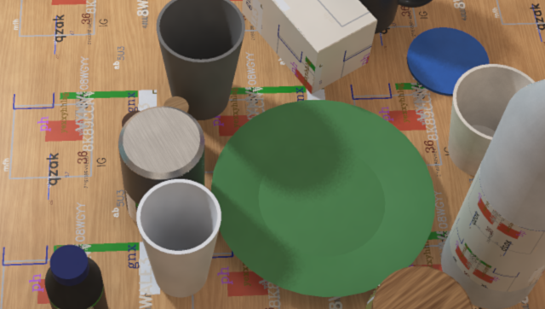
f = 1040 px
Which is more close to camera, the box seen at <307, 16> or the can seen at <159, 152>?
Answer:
the can
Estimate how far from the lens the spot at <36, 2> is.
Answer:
1.091 m
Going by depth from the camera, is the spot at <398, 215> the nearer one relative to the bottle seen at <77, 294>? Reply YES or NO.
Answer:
NO
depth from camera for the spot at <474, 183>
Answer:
0.847 m
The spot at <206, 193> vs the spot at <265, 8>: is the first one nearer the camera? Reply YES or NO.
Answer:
YES
